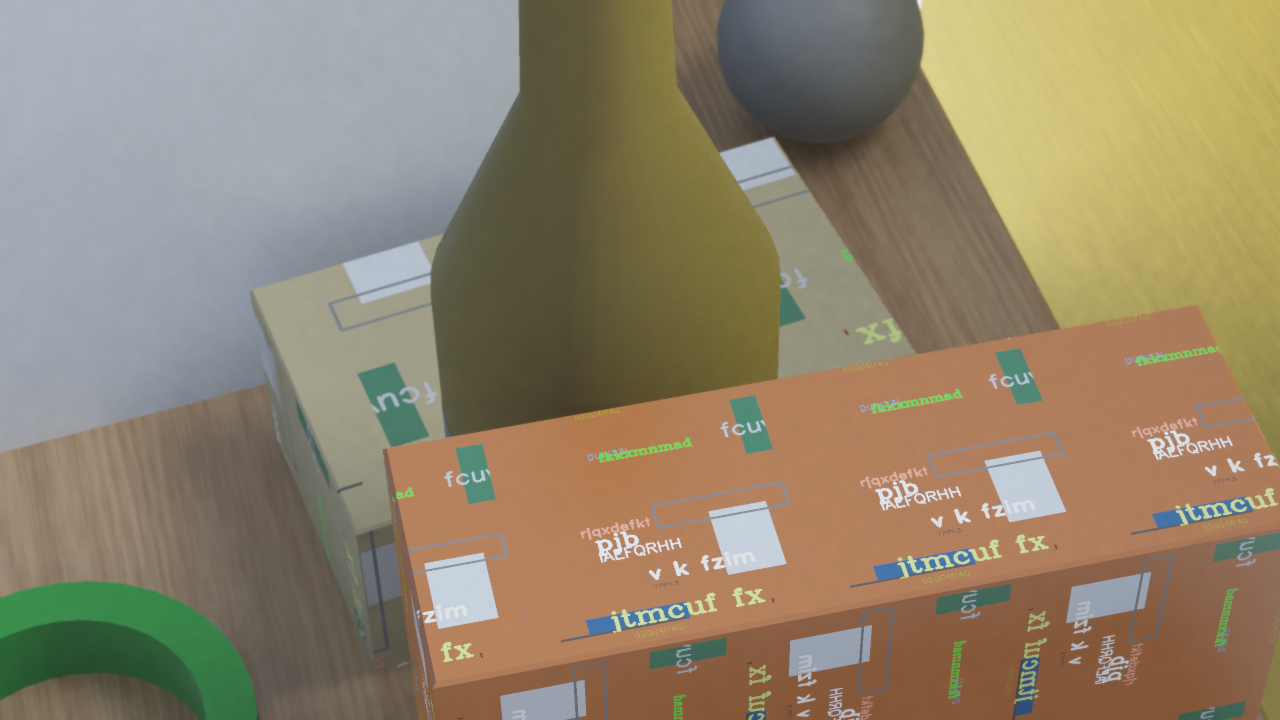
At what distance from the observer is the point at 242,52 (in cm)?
72.7

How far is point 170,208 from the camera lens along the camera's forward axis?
757 millimetres

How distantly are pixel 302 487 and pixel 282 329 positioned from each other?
0.054 meters

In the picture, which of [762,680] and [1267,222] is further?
[1267,222]

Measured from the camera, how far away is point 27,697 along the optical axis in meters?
0.741

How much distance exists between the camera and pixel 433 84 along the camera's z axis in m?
0.757

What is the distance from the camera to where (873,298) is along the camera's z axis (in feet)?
2.470

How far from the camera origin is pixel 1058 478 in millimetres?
514

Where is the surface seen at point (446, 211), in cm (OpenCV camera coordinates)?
(-5.7, -4.3, 79.3)

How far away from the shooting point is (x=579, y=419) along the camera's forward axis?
527 millimetres

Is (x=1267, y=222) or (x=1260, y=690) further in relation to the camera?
(x=1267, y=222)

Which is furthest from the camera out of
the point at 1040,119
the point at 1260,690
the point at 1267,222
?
the point at 1040,119

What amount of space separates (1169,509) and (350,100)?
0.318m

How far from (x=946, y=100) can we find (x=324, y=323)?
2.914 ft

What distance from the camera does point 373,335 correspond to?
2.449 feet

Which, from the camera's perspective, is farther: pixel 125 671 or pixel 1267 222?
pixel 1267 222

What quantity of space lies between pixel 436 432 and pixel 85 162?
121mm

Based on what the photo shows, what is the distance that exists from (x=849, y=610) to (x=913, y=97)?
431 millimetres

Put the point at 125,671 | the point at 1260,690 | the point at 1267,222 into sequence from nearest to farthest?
the point at 1260,690
the point at 125,671
the point at 1267,222

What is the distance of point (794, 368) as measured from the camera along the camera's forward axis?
0.735 metres

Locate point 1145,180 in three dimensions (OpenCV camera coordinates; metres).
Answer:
(0.243, -0.086, 1.303)

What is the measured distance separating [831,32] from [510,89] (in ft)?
0.398

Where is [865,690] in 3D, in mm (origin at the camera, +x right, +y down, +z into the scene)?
(43, 63, 515)
